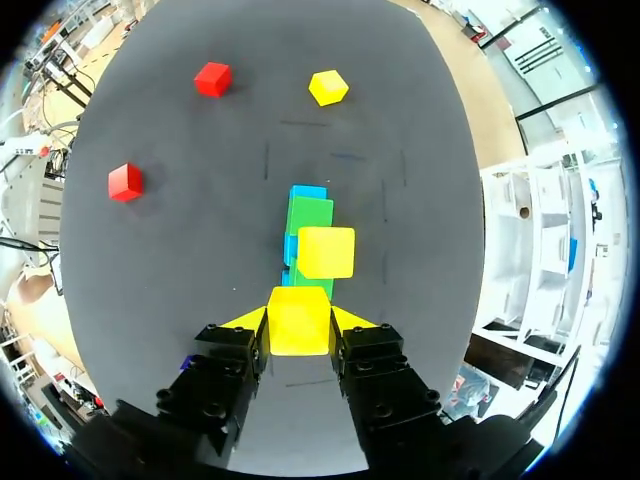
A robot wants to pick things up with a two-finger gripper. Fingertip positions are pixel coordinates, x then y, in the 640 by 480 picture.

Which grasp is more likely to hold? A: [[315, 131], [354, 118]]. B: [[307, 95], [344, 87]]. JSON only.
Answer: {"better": "B", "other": "misses"}

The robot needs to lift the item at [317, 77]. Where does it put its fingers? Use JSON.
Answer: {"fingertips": [[319, 70], [338, 115]]}

